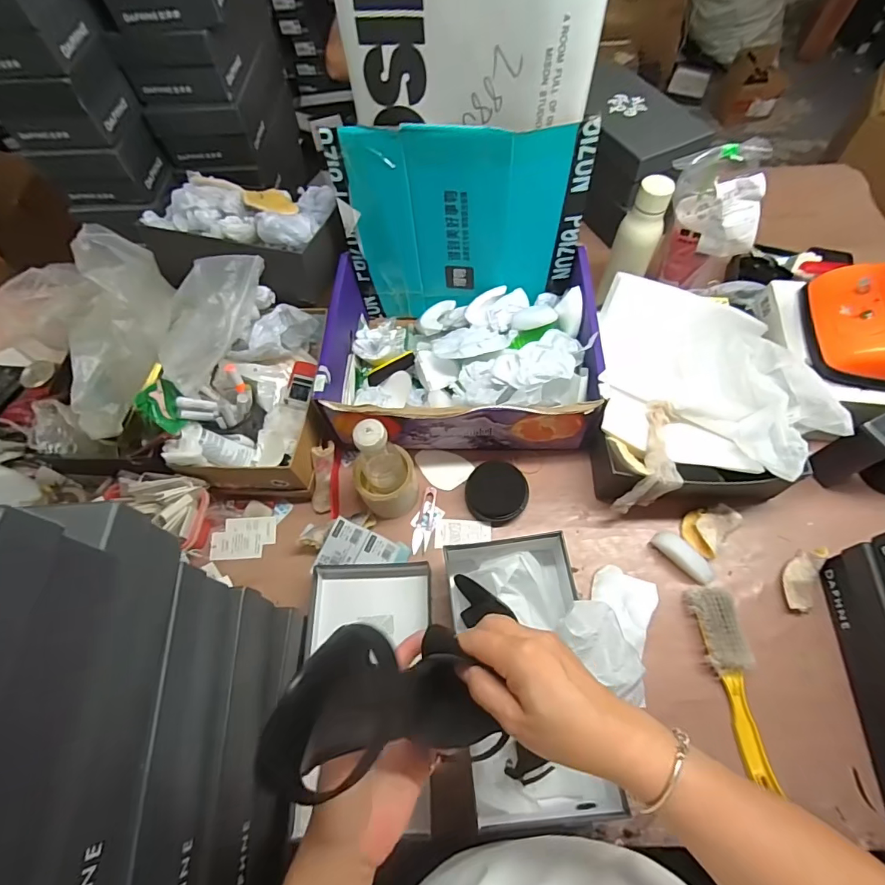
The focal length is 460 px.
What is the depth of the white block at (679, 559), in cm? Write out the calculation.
Opposite edges: (656, 533), (712, 581)
Actual size ≈ 10.3 cm
Size in pixels = sqrt((712 - 656)^2 + (581 - 533)^2) = 74 px
Depth = focal length * actual size / size in pixels = 460 * 10.3 / 74 = 64.0 cm
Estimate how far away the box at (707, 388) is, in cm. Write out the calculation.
Opposite edges: (598, 428), (853, 427)
Actual size ≈ 38.5 cm
Size in pixels = sqrt((853 - 598)^2 + (428 - 427)^2) = 255 px
Depth = focal length * actual size / size in pixels = 460 * 38.5 / 255 = 69.5 cm
